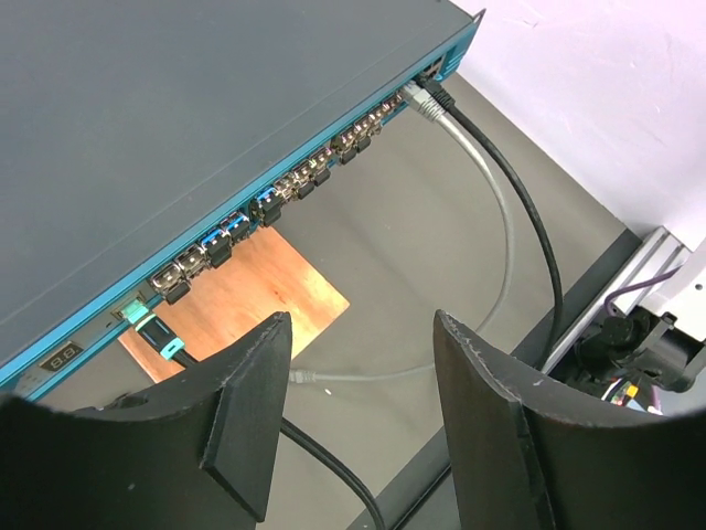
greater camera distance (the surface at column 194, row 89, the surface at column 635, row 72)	the surface at column 635, row 72
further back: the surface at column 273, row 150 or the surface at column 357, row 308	the surface at column 357, row 308
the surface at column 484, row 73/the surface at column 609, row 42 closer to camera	the surface at column 609, row 42
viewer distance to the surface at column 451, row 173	0.687 m
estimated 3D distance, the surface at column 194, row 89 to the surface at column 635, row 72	0.669 m
